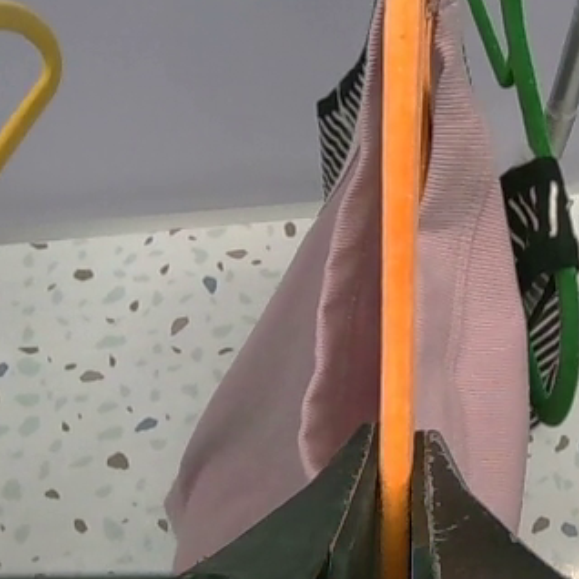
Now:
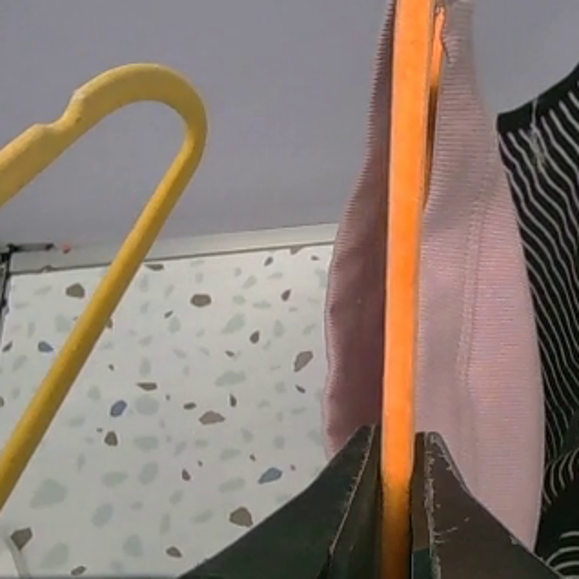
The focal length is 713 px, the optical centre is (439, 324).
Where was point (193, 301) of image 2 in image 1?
[76, 275]
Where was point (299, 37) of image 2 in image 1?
[170, 31]
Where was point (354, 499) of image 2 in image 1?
on the gripper
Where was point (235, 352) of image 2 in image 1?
[115, 319]
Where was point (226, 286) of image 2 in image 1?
[108, 262]
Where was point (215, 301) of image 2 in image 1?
[97, 275]
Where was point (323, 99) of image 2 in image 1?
[194, 89]
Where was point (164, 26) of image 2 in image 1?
[46, 16]
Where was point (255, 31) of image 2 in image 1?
[130, 24]
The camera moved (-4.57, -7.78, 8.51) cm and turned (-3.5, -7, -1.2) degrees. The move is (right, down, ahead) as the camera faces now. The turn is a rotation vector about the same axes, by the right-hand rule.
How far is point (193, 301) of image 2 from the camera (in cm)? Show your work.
Same point in image 1: (76, 275)
Lens distortion: small
Corrected for the turn = (76, 275) rotated by (3.5, 7, 1.2) degrees = (179, 228)
Shift in y = 228 − 301 = -73 px
Pixels from centre = 228 − 324 = -96 px
Depth = (focal length × move down − pixels from centre × move ahead) ÷ shift = (713 × (-7.78) − (-96) × 8.51) ÷ (-73) = (-5547.14 − (-816.96)) ÷ (-73) = -4730.18 ÷ (-73) = 64.8 cm
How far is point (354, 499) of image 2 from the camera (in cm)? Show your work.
Same point in image 1: it moves with the camera, so can't triangulate
Depth by eye ≈ 10.1 cm
